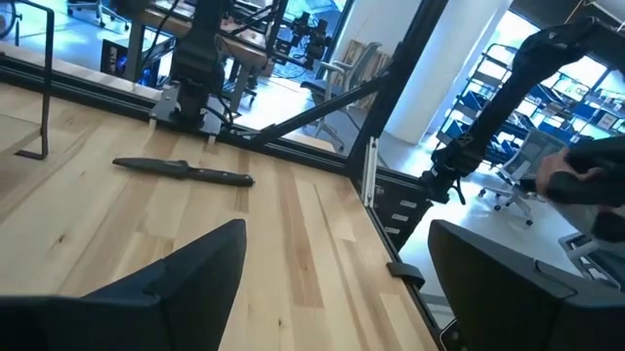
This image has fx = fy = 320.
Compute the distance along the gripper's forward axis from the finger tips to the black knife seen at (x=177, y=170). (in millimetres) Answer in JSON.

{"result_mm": 349}

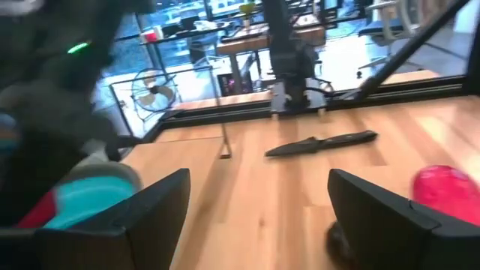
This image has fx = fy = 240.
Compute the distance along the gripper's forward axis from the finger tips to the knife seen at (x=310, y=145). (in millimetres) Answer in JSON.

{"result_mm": 315}

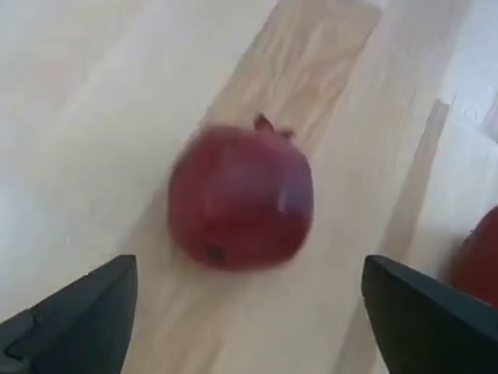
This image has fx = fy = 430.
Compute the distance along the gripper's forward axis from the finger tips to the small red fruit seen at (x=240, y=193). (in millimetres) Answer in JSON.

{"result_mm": 13}

